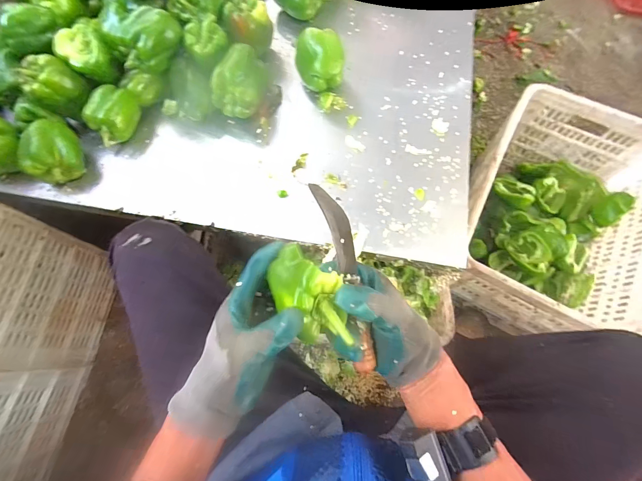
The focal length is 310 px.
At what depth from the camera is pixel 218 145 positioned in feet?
2.021

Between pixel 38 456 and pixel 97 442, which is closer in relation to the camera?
pixel 38 456

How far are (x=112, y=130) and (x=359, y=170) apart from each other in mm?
460

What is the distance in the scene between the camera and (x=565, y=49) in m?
1.153

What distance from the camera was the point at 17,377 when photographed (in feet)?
2.027

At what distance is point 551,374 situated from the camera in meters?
0.426

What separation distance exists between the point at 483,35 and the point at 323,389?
138.3 centimetres

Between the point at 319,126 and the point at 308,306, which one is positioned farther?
the point at 319,126

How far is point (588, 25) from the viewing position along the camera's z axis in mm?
1150

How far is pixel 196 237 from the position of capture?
639mm

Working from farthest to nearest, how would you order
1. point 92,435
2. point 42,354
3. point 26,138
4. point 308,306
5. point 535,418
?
point 92,435 → point 42,354 → point 26,138 → point 535,418 → point 308,306

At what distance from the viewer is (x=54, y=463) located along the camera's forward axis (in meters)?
0.737

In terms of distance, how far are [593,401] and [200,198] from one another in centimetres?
64.0

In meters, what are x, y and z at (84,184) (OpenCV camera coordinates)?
(-0.442, -0.106, 0.585)

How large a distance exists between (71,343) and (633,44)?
6.803 ft

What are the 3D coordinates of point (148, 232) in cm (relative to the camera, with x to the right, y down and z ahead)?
(-23.7, -1.1, 42.8)

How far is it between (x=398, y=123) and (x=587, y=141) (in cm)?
56.2

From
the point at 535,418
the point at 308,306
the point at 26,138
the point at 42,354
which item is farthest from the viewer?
the point at 42,354

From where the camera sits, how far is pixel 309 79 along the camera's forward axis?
613mm

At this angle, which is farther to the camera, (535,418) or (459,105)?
(459,105)

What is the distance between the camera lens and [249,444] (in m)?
0.389

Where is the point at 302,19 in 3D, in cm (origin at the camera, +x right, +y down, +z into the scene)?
(-4.1, -49.5, 69.9)

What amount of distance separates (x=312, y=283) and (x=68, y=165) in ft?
1.740
